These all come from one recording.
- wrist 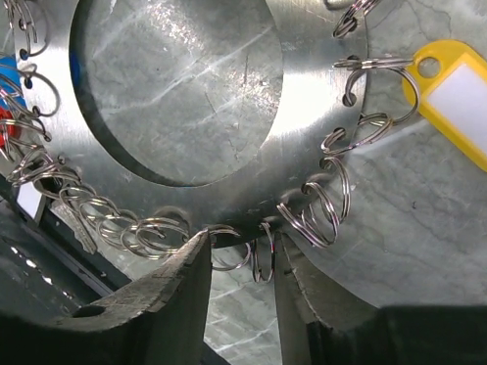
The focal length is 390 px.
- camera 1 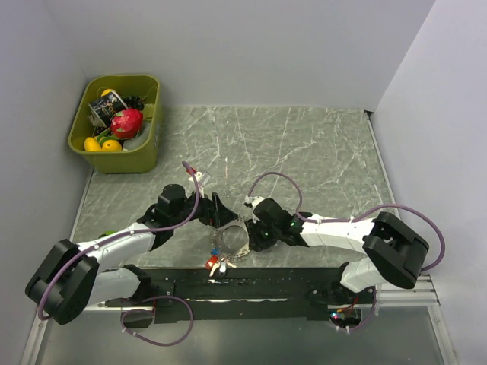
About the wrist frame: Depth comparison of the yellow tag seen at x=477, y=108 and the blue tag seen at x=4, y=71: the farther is the blue tag.
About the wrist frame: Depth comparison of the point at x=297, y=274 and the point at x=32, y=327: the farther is the point at x=297, y=274.
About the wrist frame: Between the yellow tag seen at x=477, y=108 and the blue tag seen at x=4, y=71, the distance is 182 millimetres.
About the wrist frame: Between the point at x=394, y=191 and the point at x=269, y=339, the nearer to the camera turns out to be the point at x=394, y=191.
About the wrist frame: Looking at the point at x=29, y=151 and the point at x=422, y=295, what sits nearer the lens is the point at x=422, y=295.
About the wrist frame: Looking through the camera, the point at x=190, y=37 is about 140 millimetres away.
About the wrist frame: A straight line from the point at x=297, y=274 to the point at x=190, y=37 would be 92 millimetres long.
